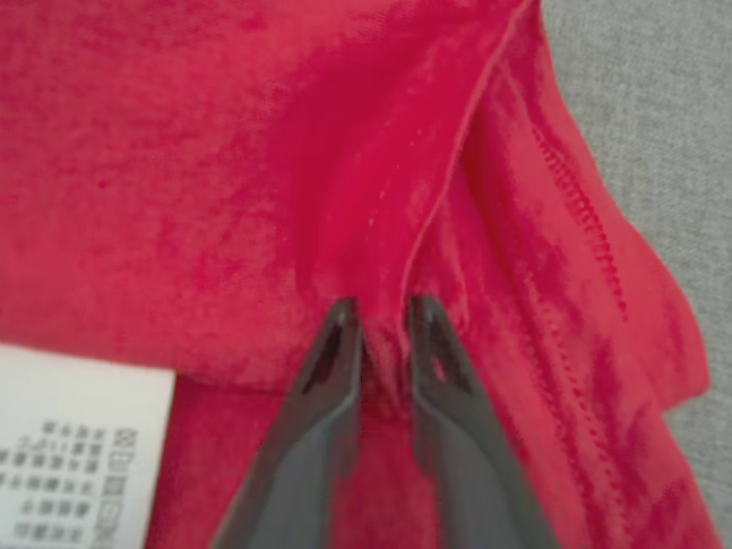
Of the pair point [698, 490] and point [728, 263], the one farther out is point [728, 263].
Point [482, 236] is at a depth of 112 millimetres.
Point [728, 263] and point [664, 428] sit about 45 millimetres from each other.
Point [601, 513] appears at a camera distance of 96 millimetres.
